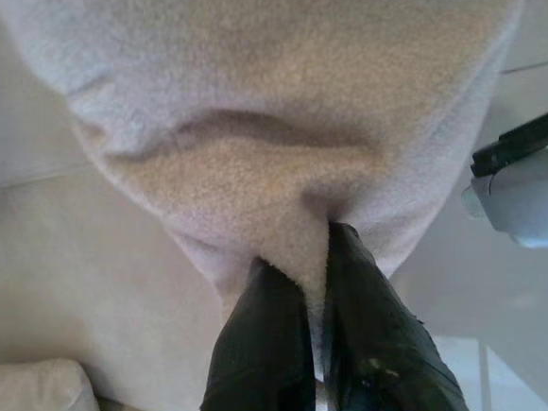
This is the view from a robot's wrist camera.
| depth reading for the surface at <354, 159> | 3 in |
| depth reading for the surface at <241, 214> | 3 in |
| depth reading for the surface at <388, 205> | 3 in |
